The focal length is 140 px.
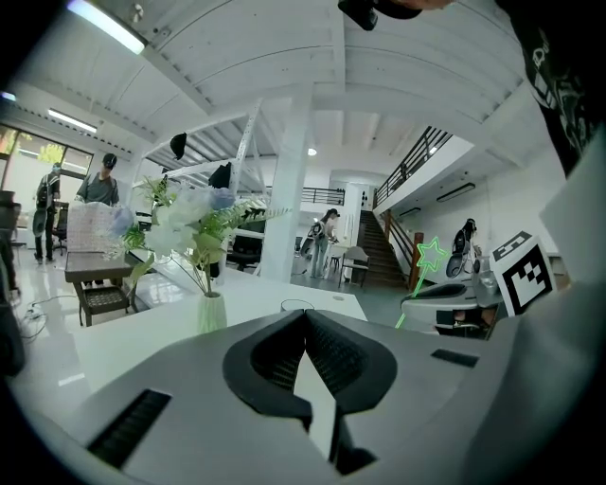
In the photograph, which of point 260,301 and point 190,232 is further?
point 260,301

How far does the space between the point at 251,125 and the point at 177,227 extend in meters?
1.11

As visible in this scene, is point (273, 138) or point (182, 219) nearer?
point (182, 219)

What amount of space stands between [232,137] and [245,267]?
5.780 feet

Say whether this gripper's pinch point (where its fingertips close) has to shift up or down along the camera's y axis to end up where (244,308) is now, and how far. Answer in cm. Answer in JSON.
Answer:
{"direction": "down", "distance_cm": 20.7}

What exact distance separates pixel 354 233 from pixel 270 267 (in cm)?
272.9

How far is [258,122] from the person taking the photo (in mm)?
993

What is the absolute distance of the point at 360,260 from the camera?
3.04 meters

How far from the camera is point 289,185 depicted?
132.2 cm

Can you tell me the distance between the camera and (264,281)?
2.802ft

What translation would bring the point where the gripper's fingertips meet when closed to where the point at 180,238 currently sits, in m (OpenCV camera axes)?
(-0.169, -0.055, 0.043)

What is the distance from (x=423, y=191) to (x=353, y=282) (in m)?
3.35

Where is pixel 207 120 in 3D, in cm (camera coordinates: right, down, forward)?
(-171.8, -213.8, 183.0)

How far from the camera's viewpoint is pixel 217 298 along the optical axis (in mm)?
239

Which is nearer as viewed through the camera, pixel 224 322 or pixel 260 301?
pixel 224 322

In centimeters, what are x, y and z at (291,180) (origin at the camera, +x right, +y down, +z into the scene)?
(-11.9, -57.3, 132.2)

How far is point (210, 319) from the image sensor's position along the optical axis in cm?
22.2

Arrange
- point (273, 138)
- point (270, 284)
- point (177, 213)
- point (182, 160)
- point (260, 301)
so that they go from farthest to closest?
1. point (182, 160)
2. point (273, 138)
3. point (270, 284)
4. point (260, 301)
5. point (177, 213)

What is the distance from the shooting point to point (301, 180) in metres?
1.45

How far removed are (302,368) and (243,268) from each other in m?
2.06

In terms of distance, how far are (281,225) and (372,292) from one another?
2.56m

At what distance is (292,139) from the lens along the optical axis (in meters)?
1.35

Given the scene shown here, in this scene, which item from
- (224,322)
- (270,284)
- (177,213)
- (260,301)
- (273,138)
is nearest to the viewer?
(177,213)

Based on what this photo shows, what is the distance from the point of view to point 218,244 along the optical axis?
0.19 metres

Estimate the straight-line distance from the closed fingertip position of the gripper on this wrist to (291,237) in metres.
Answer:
1.27

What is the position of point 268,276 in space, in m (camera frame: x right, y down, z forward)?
(-0.335, 0.352, 1.322)
